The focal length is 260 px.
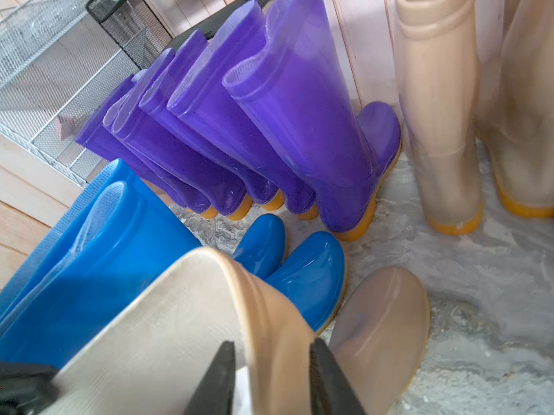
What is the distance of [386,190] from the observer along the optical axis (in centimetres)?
40.0

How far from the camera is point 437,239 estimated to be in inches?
12.86

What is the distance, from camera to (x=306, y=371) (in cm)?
9.2

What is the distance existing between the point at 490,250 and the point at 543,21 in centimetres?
21.4

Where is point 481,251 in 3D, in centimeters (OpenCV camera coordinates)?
(22.8, 4.5, 29.6)

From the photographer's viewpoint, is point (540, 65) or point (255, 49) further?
point (255, 49)

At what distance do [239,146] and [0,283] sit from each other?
648mm

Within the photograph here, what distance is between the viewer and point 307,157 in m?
0.259

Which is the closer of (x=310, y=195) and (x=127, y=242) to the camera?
(x=127, y=242)

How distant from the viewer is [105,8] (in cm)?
45.4

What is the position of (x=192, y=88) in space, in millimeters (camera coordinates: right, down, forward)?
(-86, -113, 266)

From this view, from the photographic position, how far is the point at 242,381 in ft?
0.257

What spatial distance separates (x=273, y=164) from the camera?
0.344 m

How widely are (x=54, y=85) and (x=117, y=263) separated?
0.593 metres

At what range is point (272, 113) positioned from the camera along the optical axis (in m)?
0.218

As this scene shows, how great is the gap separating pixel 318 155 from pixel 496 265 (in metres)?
0.220

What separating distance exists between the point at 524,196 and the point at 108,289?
0.377 metres

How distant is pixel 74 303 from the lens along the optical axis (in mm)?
165

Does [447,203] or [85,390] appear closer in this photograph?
[85,390]

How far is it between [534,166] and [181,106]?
33.8 centimetres

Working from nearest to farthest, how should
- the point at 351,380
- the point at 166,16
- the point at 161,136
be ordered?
1. the point at 351,380
2. the point at 161,136
3. the point at 166,16

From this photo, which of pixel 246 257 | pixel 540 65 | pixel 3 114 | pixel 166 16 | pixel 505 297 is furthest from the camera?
pixel 166 16

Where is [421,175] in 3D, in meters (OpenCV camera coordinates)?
(0.152, -0.032, 0.278)
